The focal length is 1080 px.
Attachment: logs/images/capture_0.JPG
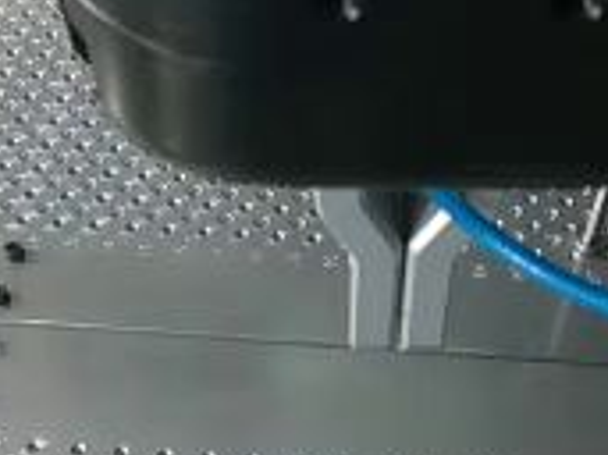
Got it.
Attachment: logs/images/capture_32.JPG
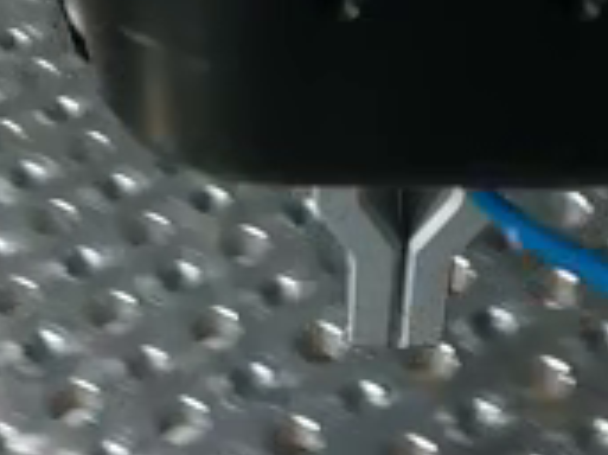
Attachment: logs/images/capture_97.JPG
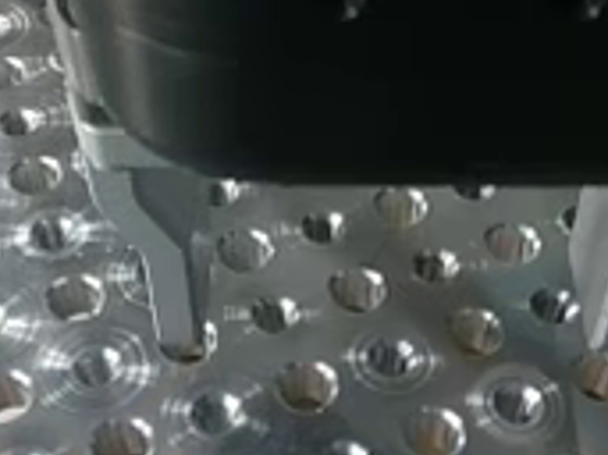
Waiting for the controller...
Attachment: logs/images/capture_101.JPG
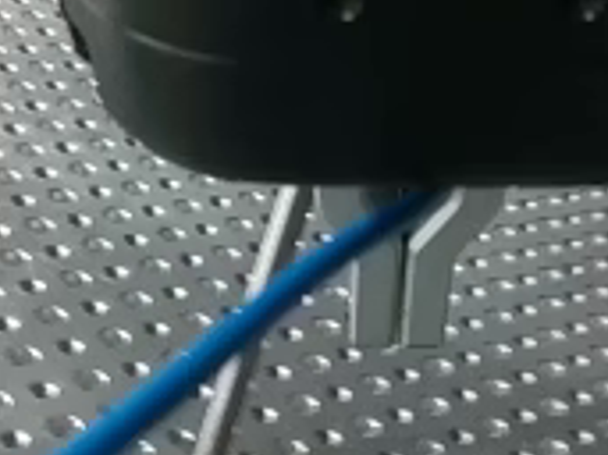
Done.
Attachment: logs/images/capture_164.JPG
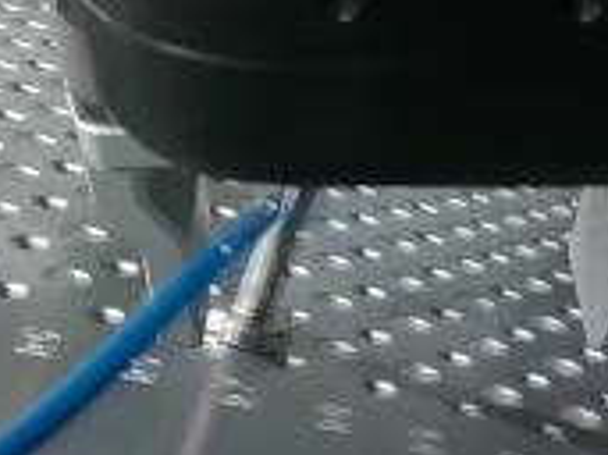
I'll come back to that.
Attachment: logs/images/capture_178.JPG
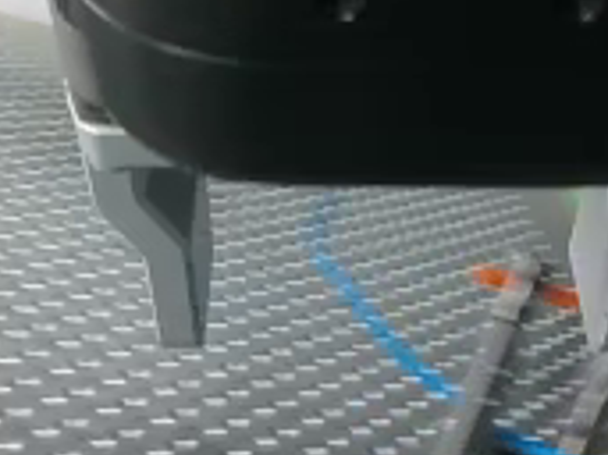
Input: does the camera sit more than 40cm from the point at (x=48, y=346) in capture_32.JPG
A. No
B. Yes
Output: A.
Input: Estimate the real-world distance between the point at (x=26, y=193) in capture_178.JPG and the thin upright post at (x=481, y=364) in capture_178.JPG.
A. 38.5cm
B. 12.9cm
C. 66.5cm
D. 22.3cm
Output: A.
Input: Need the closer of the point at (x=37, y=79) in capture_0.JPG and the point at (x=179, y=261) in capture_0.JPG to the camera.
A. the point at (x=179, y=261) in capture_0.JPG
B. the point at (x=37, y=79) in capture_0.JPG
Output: A.
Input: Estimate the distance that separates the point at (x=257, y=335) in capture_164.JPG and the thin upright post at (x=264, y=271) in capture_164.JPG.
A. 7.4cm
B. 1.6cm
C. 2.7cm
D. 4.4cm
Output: B.
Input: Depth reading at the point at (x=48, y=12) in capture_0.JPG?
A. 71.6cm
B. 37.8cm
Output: A.
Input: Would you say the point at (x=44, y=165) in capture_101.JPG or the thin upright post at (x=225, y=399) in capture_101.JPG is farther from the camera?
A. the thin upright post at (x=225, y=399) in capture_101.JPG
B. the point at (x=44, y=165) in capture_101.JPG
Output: B.
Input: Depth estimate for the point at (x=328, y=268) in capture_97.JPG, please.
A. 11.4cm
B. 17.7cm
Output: B.
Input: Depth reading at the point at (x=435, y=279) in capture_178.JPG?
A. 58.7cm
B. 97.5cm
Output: A.
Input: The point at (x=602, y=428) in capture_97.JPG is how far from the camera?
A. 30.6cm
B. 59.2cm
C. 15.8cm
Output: C.
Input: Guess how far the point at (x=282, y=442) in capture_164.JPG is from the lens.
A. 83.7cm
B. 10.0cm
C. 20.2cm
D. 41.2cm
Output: C.
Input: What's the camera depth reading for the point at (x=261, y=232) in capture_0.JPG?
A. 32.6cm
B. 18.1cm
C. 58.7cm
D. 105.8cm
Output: C.
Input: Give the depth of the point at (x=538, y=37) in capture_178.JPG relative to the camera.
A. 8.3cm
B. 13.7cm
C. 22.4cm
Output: A.
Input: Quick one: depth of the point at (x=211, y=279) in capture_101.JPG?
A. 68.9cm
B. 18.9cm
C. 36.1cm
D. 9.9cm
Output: C.
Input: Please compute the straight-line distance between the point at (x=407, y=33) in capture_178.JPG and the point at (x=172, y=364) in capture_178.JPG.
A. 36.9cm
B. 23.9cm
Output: A.
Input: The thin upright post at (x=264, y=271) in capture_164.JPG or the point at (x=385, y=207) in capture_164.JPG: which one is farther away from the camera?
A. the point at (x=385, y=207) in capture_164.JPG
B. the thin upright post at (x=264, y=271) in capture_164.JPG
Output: A.
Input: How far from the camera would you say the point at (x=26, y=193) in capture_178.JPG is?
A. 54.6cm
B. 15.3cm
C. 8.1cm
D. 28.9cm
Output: A.
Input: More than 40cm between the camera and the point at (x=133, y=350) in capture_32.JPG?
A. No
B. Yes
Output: A.
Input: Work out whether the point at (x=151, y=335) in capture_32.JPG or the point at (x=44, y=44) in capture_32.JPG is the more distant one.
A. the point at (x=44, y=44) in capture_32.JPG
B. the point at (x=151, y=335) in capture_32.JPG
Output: A.
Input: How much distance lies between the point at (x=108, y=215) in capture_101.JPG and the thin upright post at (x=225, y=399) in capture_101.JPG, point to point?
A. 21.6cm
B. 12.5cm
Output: B.
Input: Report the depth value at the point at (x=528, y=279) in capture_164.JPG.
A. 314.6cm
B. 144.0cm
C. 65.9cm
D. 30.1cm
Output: D.
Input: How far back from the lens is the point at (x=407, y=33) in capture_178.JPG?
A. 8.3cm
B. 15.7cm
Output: A.
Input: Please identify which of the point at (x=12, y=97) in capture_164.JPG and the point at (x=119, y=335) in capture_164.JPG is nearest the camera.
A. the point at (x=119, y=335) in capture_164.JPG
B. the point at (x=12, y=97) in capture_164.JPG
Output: A.
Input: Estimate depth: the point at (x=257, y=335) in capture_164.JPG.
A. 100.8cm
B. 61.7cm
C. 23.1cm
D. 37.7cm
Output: C.
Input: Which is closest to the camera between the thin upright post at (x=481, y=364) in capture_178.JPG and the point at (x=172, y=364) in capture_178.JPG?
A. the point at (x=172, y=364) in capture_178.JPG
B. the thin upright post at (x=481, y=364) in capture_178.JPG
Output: B.
